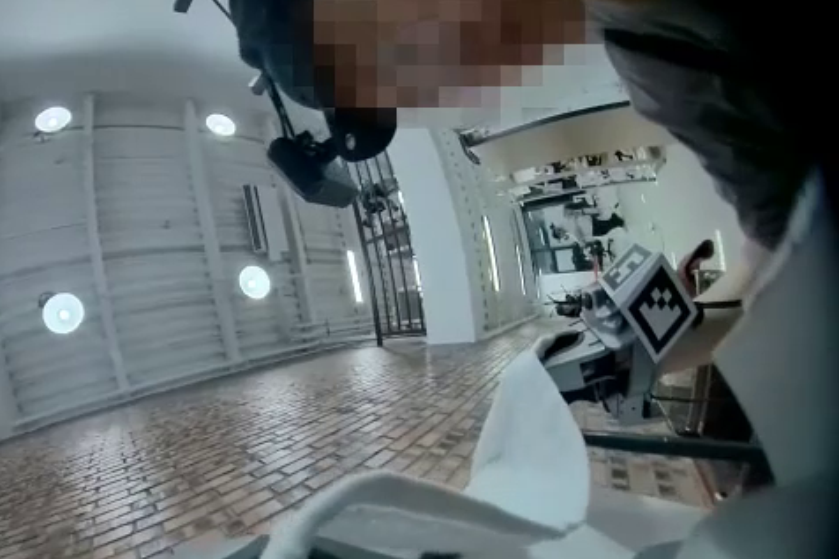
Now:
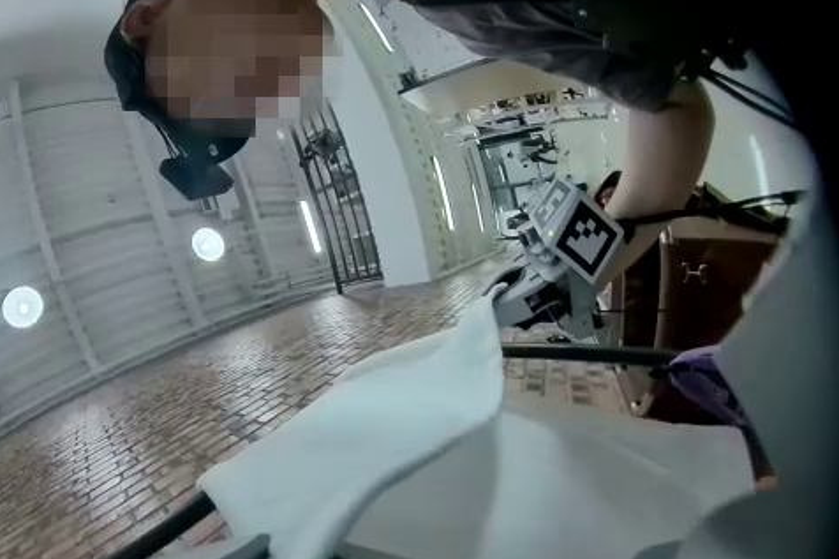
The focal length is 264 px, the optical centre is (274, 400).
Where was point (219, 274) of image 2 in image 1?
[260, 313]
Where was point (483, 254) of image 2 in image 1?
[523, 318]
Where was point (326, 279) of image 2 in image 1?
[365, 330]
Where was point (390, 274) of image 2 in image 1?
[432, 331]
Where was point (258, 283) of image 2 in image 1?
[297, 326]
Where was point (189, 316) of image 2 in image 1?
[225, 350]
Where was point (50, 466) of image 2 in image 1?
[56, 487]
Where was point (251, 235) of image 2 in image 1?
[295, 279]
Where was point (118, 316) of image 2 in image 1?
[156, 339]
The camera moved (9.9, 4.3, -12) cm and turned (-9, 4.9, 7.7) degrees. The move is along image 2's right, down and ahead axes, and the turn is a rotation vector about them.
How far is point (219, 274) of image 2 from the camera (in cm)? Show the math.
Same point in image 1: (260, 313)
Lens distortion: small
Corrected for the turn = (260, 313) rotated by (9, -4.9, -7.7) degrees = (220, 268)
Shift in y = 268 - 274 = -6 px, too small to triangulate
Depth by eye: about 463.6 cm
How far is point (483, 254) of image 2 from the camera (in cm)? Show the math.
Same point in image 1: (523, 318)
Lens distortion: too large to triangulate
Depth by eye: about 491.2 cm
